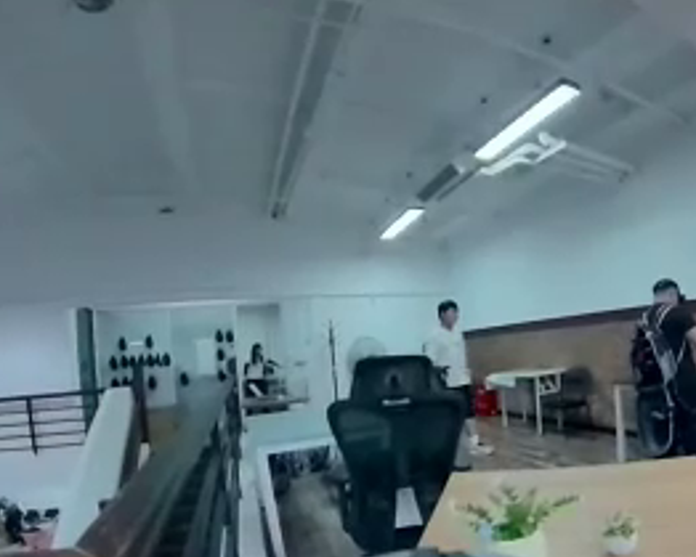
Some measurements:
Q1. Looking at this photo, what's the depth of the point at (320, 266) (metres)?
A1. 5.72

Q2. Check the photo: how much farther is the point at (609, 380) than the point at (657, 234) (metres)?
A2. 0.55

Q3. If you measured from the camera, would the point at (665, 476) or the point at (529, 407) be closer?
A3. point at (665, 476)

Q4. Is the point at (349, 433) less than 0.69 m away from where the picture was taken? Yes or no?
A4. no

